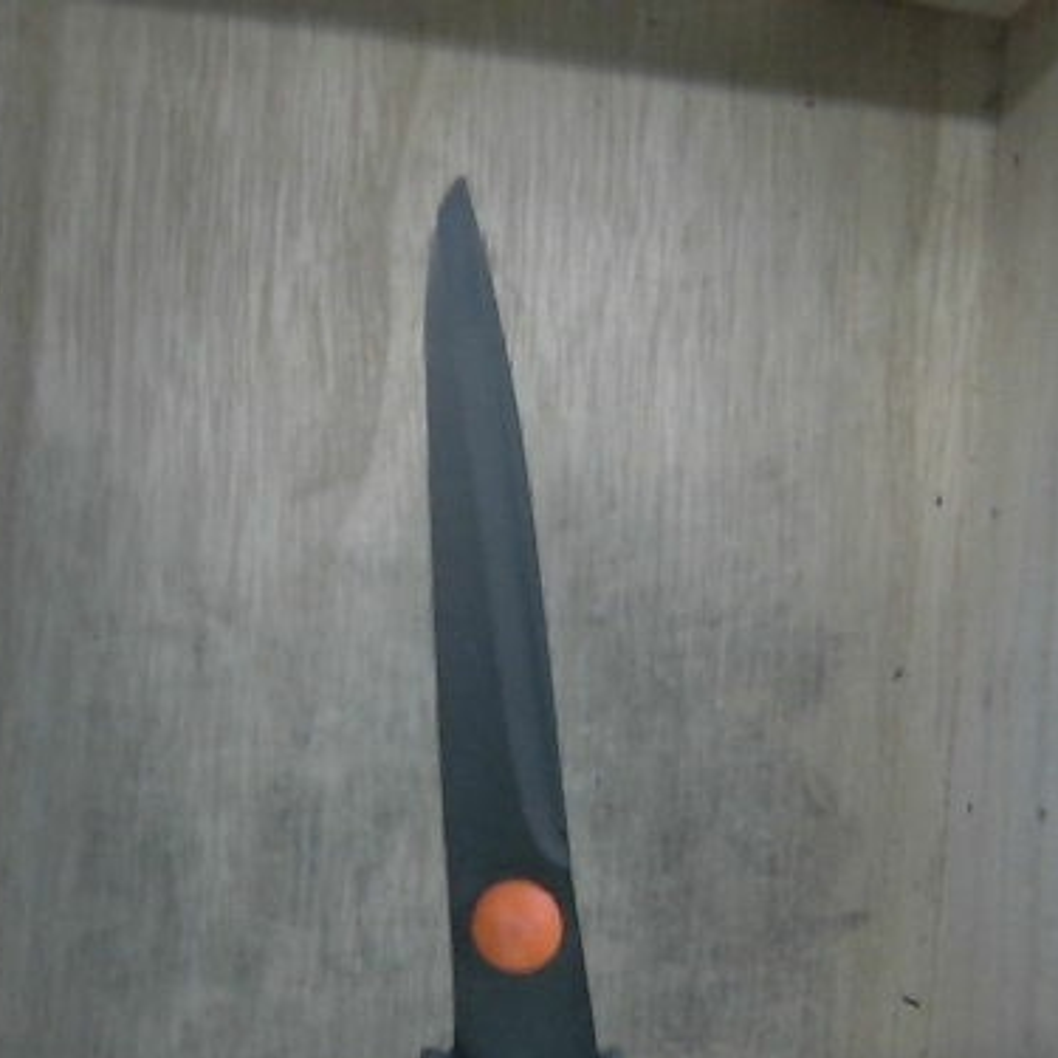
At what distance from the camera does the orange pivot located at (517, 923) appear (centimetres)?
Roughly 14.6 cm from the viewpoint.
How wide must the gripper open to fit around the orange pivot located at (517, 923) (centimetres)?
Best guess: 1.0 cm.
